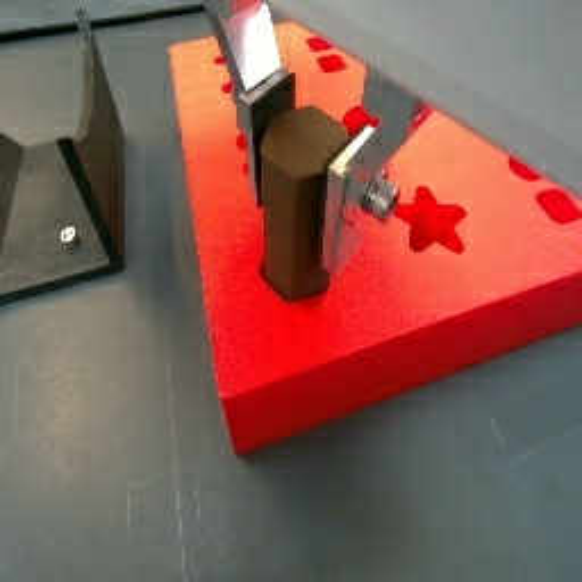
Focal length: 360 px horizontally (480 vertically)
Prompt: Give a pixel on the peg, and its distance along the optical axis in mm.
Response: (283, 228), 131 mm

